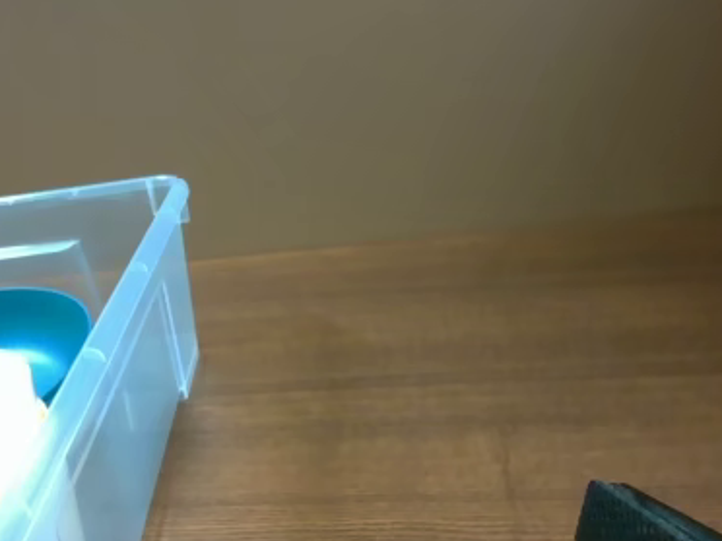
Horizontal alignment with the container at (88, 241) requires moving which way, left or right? Left.
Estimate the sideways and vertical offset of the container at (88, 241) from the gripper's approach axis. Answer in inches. 6.2 inches left, 4.0 inches down.
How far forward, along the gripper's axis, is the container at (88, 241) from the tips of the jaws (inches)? 14.5 inches.
